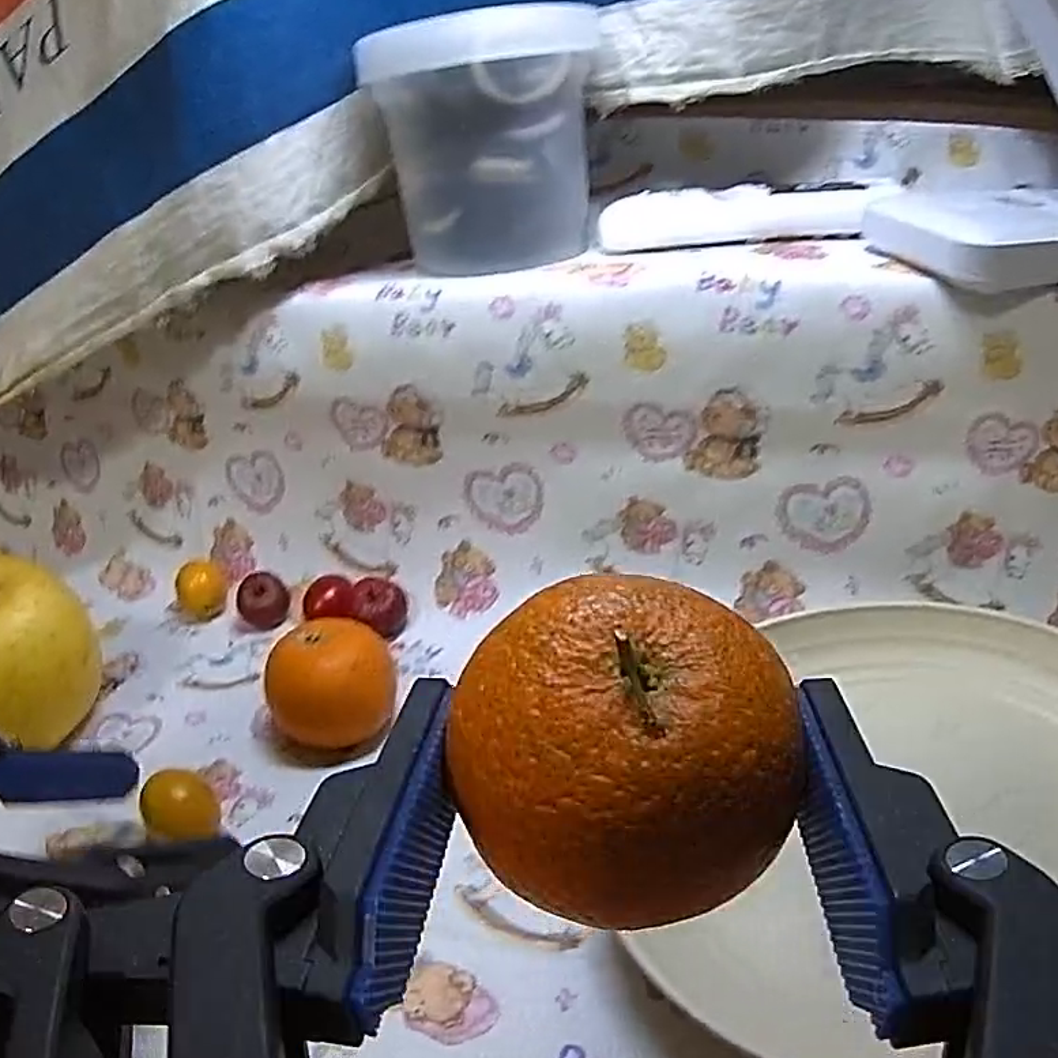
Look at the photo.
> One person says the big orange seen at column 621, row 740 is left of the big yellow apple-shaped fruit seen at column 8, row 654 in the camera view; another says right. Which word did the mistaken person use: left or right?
left
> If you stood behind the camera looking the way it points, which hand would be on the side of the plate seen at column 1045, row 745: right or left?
right
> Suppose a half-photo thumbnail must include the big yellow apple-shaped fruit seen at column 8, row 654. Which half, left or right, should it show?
left
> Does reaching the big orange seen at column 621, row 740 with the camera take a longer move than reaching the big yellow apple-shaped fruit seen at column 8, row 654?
no
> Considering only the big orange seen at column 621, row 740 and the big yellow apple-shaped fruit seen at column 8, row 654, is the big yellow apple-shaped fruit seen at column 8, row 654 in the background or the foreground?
the background
